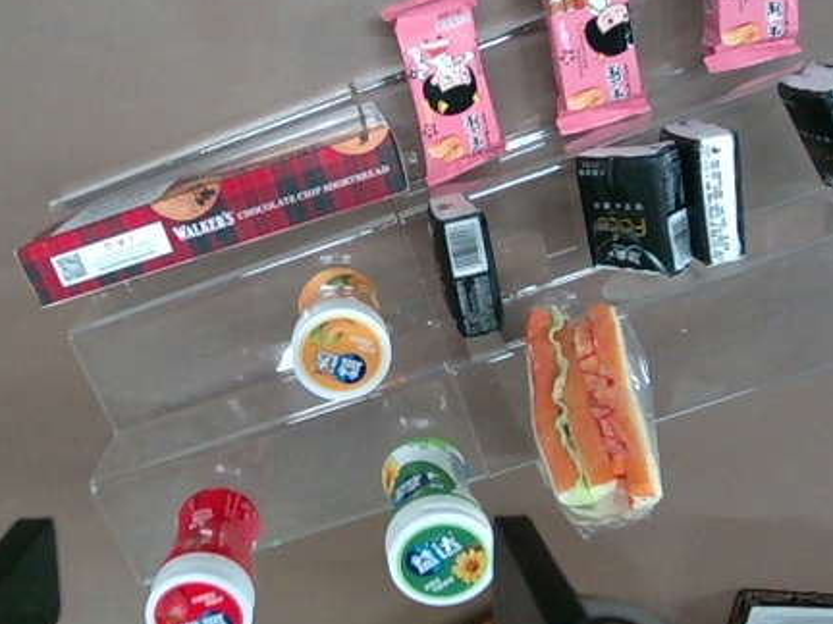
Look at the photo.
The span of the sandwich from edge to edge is 4.8 centimetres.
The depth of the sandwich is 33.7 centimetres.
